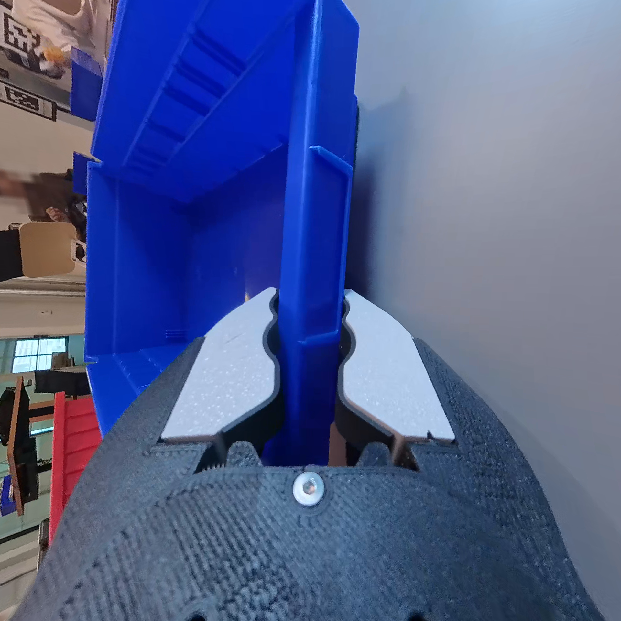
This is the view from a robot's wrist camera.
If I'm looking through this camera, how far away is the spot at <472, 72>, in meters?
about 0.105 m
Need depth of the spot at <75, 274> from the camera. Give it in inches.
about 165.3 in
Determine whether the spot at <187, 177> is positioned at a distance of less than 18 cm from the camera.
no
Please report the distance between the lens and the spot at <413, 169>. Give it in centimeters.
about 12.3 cm
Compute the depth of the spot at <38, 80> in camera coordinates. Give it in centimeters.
about 229.6 cm
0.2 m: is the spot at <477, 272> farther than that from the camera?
no
